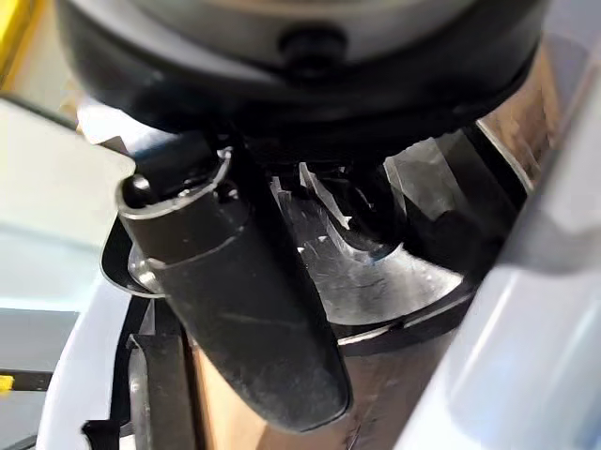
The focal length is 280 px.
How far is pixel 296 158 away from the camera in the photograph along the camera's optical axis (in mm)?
67

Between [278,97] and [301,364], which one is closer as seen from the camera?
[278,97]

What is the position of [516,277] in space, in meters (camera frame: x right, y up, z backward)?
(0.055, -0.011, -0.071)

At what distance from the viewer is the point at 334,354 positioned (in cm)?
7.9

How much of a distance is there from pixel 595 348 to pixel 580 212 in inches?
1.23

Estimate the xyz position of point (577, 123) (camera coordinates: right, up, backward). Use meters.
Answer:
(0.070, 0.028, -0.070)

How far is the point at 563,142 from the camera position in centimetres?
7.1

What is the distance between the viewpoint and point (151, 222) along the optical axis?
0.056 metres

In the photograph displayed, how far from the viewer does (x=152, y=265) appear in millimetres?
61

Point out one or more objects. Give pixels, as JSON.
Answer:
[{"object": "plastic box", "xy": [506, 309]}]

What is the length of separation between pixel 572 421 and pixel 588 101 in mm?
77

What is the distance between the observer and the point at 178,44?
0.044 metres

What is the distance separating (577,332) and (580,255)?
1.8 cm

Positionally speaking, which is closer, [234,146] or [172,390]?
[234,146]

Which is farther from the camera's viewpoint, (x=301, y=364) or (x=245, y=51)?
(x=301, y=364)

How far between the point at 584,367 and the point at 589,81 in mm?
71

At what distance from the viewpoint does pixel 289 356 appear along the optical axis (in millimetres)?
73

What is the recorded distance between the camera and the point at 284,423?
0.267 feet
